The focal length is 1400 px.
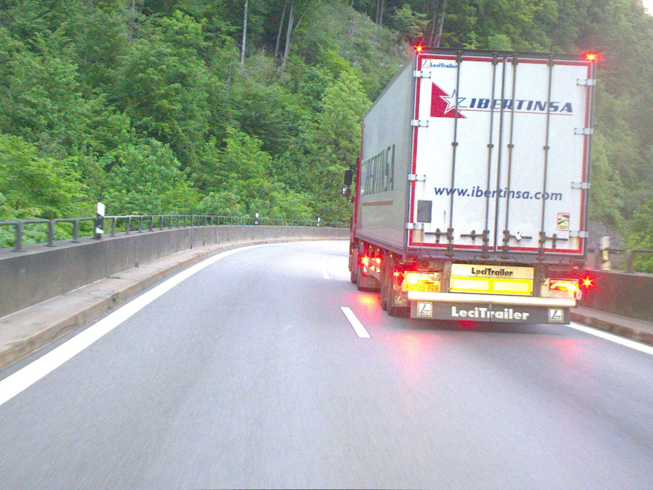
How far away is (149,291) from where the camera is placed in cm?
2474

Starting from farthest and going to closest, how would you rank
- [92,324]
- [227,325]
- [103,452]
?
[227,325] > [92,324] > [103,452]

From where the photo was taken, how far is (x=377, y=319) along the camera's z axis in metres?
21.9

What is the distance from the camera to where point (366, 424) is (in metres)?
10.6

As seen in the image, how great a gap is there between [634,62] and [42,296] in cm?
836

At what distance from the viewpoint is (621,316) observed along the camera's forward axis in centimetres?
2408

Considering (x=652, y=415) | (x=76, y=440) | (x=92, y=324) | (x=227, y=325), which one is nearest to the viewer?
(x=76, y=440)

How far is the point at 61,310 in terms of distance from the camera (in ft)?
60.2

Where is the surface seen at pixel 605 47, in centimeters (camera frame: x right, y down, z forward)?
(367, -259, 1851)

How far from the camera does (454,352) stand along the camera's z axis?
16.9 metres

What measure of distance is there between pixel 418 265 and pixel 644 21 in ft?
14.2

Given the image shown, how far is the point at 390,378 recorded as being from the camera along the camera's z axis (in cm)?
1376

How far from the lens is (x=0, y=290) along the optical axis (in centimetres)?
1559

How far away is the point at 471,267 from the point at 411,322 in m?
1.43

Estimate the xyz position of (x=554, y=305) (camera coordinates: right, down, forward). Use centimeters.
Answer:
(306, 80, 1882)

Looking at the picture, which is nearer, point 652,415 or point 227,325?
point 652,415

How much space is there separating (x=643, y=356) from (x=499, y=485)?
9633 mm

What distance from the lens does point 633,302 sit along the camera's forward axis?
23244 millimetres

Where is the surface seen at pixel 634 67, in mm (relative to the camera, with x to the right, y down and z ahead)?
(4077, -2338, 18601)

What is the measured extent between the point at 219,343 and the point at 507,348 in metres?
3.84

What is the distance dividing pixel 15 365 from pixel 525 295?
8.09 m

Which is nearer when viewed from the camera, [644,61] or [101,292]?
[644,61]
